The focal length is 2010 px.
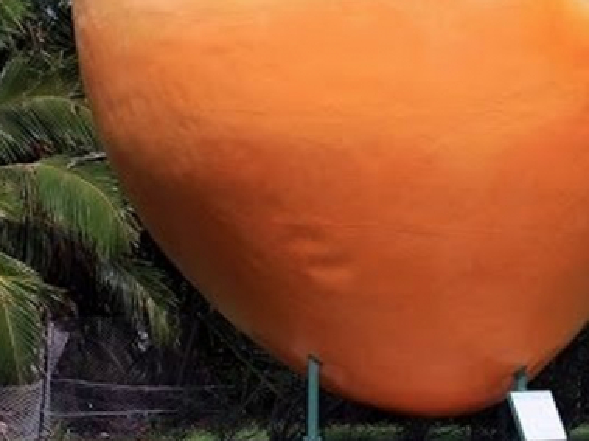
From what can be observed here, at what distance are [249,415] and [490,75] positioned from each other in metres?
6.02

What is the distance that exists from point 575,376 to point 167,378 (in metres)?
4.70

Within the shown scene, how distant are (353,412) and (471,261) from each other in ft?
16.5

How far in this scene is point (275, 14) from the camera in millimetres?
12722

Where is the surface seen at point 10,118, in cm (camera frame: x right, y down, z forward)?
(-263, -94, 1878)

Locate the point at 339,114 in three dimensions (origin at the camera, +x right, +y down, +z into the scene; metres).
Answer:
(0.29, -0.68, 12.81)

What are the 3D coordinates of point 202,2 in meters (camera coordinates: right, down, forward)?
(-0.59, -1.40, 12.95)

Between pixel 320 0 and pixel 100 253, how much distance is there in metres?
6.21

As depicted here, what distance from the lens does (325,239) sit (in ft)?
43.7

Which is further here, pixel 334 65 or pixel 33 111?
pixel 33 111

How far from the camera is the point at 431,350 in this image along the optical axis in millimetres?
13720

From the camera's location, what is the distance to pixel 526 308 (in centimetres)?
1371

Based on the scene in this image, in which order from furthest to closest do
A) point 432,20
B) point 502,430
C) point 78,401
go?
point 78,401 → point 502,430 → point 432,20

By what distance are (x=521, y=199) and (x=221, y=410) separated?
5.75 m

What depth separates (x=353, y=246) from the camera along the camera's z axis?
43.6 feet

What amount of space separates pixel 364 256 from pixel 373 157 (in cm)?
77

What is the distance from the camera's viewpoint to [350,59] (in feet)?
41.6

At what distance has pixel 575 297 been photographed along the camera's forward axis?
550 inches

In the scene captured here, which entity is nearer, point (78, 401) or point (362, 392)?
point (362, 392)

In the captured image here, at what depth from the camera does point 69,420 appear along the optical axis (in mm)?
20351

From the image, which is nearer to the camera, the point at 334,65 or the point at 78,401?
the point at 334,65

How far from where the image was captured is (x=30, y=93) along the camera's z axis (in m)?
19.0

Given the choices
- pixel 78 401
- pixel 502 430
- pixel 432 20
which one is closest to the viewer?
pixel 432 20
